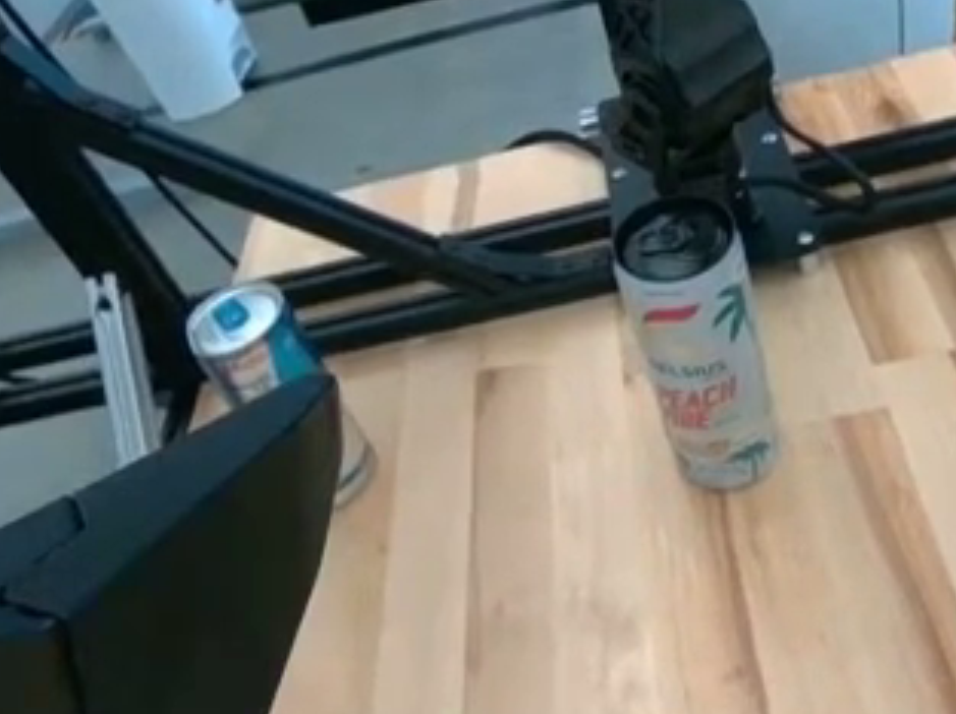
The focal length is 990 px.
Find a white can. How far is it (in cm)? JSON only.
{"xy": [700, 370], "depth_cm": 44.5}
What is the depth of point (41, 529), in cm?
6.9
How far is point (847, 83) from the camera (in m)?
0.739
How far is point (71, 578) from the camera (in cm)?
6.2
